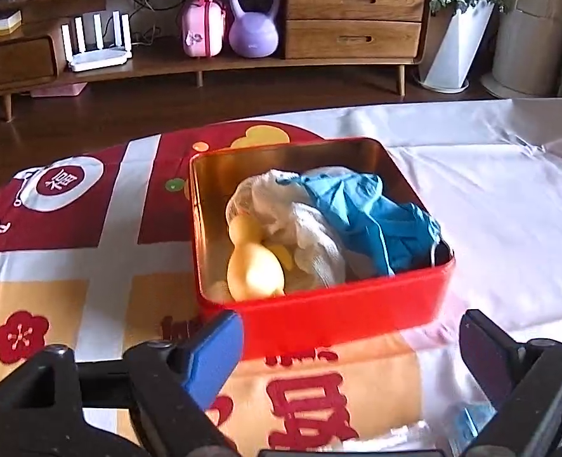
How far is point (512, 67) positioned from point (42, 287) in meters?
1.835

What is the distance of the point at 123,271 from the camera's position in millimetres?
386

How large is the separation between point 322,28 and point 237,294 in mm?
1398

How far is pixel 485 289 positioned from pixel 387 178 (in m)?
0.130

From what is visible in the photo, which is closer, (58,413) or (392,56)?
(58,413)

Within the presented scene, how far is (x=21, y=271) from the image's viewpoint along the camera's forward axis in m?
0.383

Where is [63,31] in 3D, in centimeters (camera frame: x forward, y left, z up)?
(146.4, 79.8, 67.7)

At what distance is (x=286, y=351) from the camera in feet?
1.056

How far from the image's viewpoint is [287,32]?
1507mm

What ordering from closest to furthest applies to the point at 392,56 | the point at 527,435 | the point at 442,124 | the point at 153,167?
the point at 527,435 < the point at 153,167 < the point at 442,124 < the point at 392,56

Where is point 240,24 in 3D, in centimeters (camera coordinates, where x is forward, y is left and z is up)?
(150.3, 15.4, 68.4)

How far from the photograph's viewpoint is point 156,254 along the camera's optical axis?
1.319ft

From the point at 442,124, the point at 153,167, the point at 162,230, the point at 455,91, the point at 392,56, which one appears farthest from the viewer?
the point at 455,91

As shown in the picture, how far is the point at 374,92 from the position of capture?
5.582 ft

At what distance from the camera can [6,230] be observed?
42.4 cm

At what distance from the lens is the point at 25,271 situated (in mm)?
383

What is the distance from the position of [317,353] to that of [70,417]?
0.266 m

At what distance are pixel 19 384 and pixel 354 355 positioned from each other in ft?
0.875

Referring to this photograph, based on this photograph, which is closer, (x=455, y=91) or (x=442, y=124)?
(x=442, y=124)

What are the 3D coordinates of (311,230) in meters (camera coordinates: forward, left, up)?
(0.333, -0.021, -0.002)

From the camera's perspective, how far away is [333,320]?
310 mm

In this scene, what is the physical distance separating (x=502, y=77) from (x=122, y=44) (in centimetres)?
150.9

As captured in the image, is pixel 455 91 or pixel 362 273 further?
pixel 455 91
